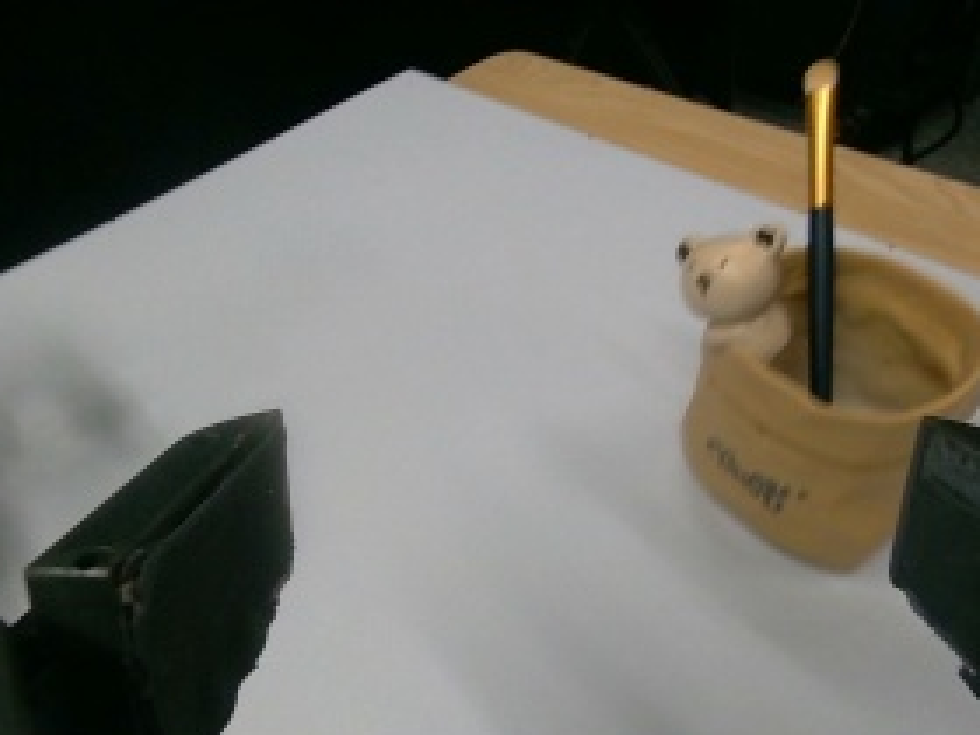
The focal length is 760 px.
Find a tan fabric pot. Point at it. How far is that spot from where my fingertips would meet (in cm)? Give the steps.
Where the fingertips would meet: at (577, 463), depth ≈ 11.2 cm
Tan fabric pot: at (799, 460), depth ≈ 21.6 cm
Ahead = object depth - fingertip depth = 21.6 - 11.2 = 10.4 cm
Right of the fingertips ≈ 7.2 cm
Down from the fingertips ≈ 0.5 cm
Distance = sqrt(ahead^2 + right^2 + down^2) = sqrt(10.4^2 + 7.2^2 + 0.5^2) = 12.7 cm
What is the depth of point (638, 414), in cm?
31.0
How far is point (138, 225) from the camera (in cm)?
48.9
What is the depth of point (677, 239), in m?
0.39
